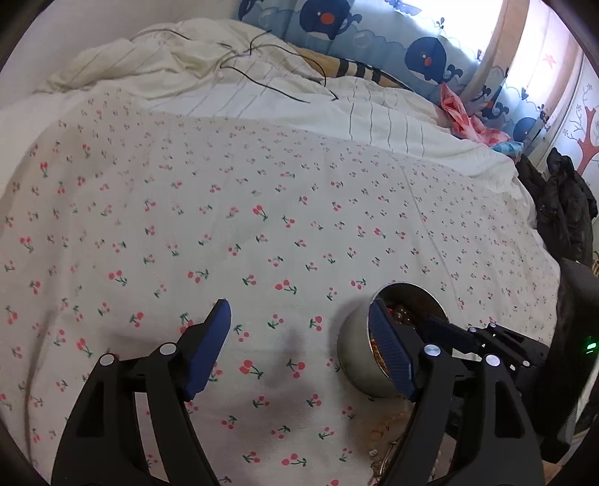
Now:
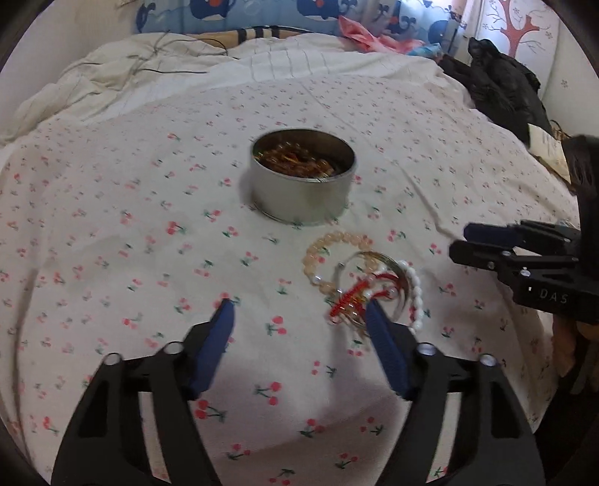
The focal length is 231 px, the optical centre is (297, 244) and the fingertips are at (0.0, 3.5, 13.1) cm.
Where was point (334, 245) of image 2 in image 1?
[394, 426]
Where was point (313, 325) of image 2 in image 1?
out of view
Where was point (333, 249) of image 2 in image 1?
[392, 428]
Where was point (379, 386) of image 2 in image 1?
out of view
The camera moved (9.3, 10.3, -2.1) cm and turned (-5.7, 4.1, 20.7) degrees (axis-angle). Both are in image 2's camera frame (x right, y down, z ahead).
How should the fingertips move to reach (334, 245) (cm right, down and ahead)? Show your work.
Match in image 1: (394, 426)
Lens distortion: too large to triangulate
Depth ≈ 18.9 cm
Right of the camera = (x - centre x) × depth / focal length = (334 - 297) × 18.9 / 231 = 3.0 cm
Down from the camera = (y - centre y) × depth / focal length = (245 - 244) × 18.9 / 231 = 0.1 cm
From the fingertips = (right, down, depth) - fingertips = (3.0, 0.1, 18.9) - (0.0, 3.5, 13.1) = (3.0, -3.4, 5.8) cm
Between the fingers? no
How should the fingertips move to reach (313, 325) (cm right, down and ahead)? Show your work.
Match in image 1: out of view, so can't triangulate
Depth ≈ 14.4 cm
Right of the camera ≈ 1.0 cm
Down from the camera ≈ 5.3 cm
From the fingertips = (right, down, depth) - fingertips = (1.0, 5.3, 14.4) - (0.0, 3.5, 13.1) = (1.0, 1.8, 1.3) cm
Between the fingers? no
